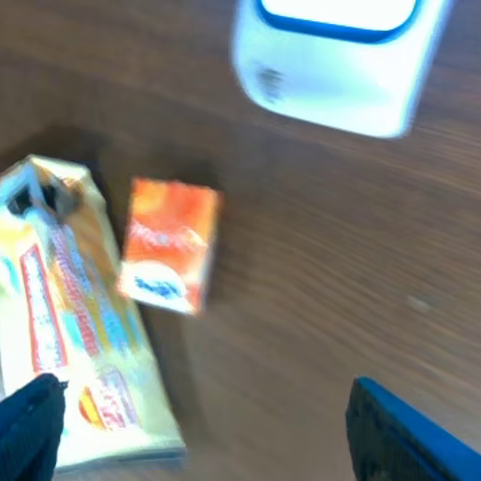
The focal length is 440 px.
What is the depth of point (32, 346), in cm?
29.1
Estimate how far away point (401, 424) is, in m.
0.071
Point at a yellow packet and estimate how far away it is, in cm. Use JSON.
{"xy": [34, 222], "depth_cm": 28.1}
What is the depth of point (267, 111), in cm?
27.0
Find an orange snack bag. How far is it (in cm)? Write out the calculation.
Pixel: (170, 238)
Endpoints: (160, 306), (178, 182)
Size in the image = √((178 − 160)² + (306 − 182)²) = 125 px
True size ≈ 7.5 cm
Depth = focal length × true size / size in the image = 440 × 7.5 / 125 = 26.4 cm
